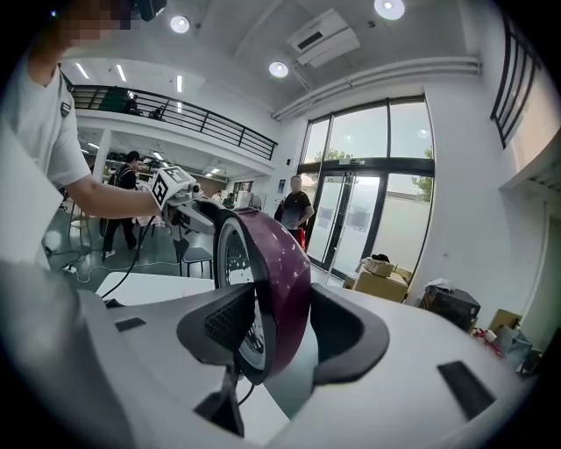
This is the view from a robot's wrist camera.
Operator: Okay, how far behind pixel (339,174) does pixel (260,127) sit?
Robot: 1.26 meters
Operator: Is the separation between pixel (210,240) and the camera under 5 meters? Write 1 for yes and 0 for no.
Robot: 1
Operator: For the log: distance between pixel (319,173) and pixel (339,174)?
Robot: 0.59 meters
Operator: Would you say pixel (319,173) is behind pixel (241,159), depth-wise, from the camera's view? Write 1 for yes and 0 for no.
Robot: 0
